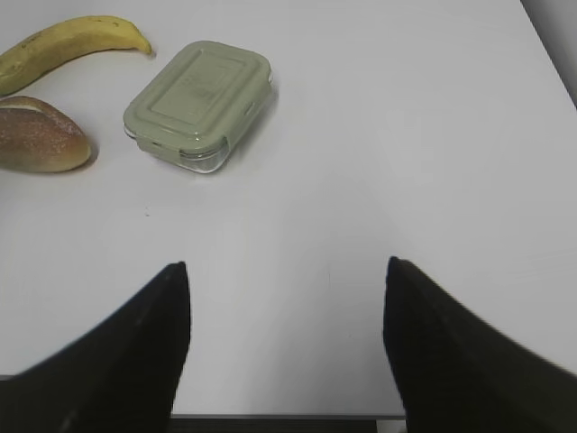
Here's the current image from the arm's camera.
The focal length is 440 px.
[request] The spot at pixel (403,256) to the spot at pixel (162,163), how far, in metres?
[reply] Approx. 0.251 metres.
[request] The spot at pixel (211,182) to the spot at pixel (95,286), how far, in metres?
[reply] Approx. 0.137 metres.
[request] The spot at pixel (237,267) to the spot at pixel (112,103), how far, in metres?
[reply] Approx. 0.256 metres.
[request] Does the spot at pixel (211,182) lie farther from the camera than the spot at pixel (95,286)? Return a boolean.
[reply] True
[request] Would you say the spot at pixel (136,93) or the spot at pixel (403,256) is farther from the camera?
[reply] The spot at pixel (136,93).
